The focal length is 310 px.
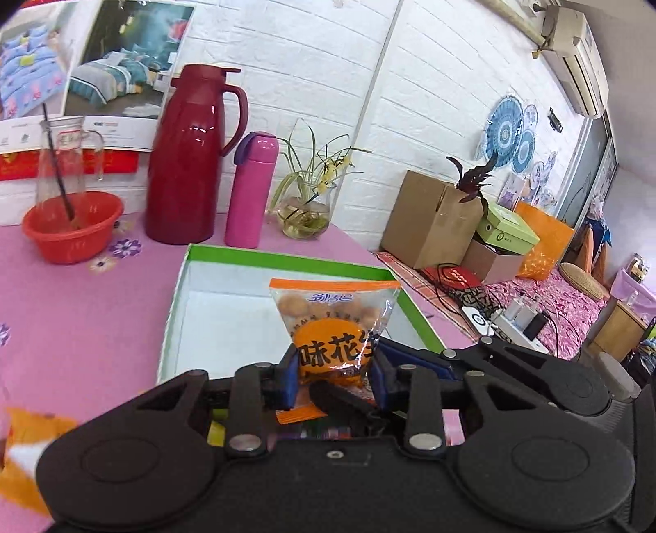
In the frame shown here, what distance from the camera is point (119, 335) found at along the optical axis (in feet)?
0.887

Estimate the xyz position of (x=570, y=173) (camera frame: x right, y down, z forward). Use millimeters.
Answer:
(1596, -730, 1522)

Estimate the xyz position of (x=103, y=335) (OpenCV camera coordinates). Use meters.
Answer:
(-0.255, 0.060, 0.261)

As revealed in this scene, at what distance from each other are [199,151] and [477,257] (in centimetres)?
86.2

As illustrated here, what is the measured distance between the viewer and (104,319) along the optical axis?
279 mm

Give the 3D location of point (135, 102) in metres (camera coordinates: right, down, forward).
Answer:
(-0.342, -0.305, 0.372)

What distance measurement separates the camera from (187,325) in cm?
31.9

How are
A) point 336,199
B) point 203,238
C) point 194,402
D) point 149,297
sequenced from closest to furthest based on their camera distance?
point 194,402
point 149,297
point 203,238
point 336,199

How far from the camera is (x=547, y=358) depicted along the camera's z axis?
0.138 metres

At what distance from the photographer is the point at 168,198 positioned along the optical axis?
426 mm

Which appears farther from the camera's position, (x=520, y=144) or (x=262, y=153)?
(x=520, y=144)

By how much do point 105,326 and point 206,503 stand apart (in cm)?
33.3

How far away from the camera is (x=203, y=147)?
417mm

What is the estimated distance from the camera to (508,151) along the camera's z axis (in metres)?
1.027

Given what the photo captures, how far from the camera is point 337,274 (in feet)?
1.386

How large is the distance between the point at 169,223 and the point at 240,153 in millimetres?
162

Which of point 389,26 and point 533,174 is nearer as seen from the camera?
point 389,26

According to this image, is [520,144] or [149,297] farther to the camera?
[520,144]

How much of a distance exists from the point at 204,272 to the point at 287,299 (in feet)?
0.925

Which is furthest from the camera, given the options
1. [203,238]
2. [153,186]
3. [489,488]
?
[203,238]

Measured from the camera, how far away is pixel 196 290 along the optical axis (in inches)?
14.73

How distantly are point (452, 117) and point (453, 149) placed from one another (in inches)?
4.49

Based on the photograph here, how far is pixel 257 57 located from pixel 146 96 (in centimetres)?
22.2
